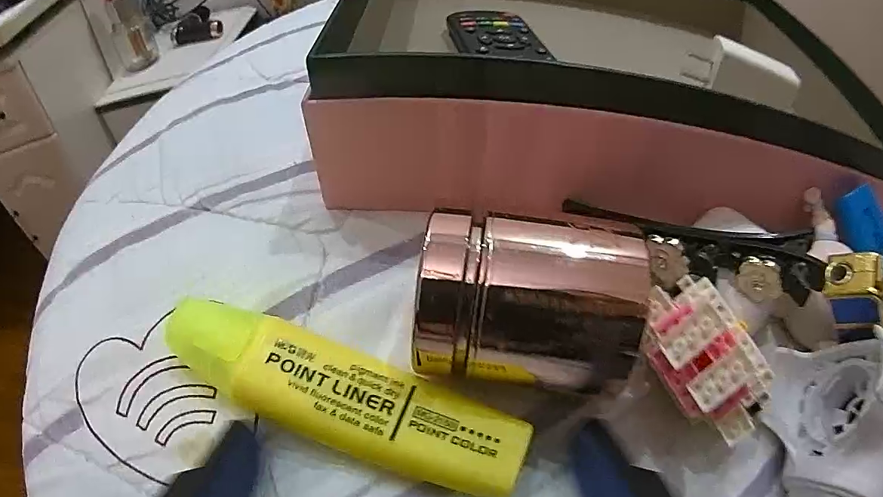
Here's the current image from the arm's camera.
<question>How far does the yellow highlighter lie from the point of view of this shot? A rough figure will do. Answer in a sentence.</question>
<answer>It's about 0.11 metres away.</answer>
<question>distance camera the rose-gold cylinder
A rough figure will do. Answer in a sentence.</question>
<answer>It's about 0.09 metres away.</answer>
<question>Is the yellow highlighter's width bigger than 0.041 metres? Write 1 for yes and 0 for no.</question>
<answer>0</answer>
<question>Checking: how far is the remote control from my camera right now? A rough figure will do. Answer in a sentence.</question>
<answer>The depth is 0.21 metres.</answer>
